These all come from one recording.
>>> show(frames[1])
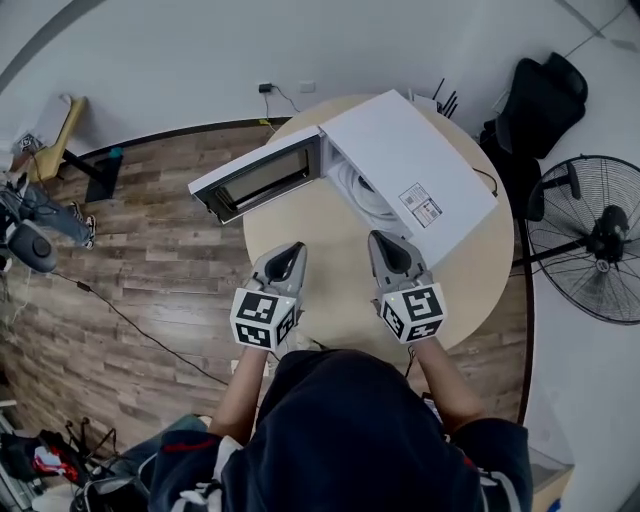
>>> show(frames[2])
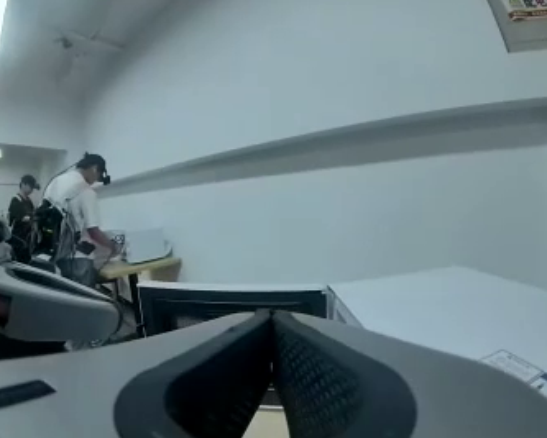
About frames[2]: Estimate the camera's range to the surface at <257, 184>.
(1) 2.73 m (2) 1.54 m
(2)
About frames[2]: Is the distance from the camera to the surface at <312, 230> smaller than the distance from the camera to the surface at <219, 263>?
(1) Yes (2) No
(1)
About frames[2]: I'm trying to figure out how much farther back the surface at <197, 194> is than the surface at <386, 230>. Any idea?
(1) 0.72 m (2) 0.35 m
(1)
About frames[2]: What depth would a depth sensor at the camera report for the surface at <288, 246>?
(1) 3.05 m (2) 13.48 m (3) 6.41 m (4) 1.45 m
(4)
